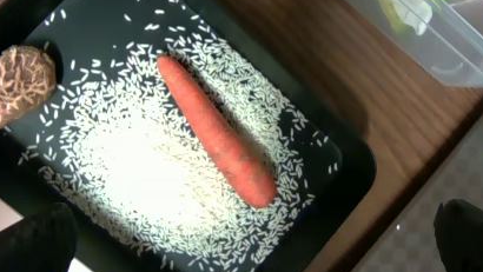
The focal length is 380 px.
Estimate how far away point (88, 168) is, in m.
0.283
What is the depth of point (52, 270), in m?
0.085
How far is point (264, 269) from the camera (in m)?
0.306
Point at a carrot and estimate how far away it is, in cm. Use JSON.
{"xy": [239, 164], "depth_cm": 27.7}
